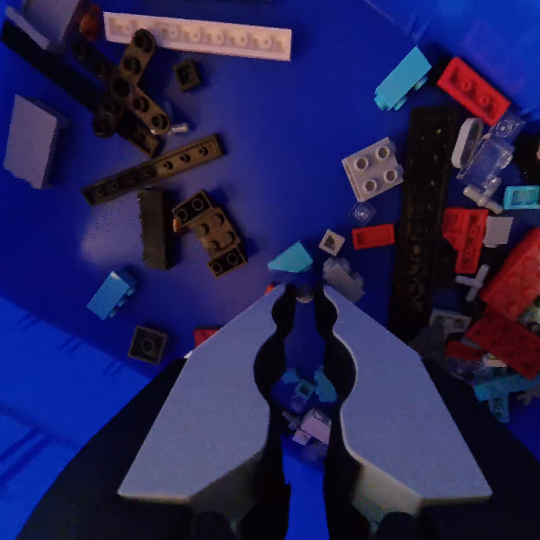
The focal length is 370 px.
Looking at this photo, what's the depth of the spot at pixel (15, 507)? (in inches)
4.8 inches.
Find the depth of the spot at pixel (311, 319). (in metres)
0.164 metres.
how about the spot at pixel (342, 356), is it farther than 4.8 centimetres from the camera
Yes.
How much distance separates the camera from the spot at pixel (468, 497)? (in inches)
2.2 inches.
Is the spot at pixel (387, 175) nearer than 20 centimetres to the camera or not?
Yes.
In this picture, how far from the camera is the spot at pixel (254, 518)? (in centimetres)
14.9 centimetres.
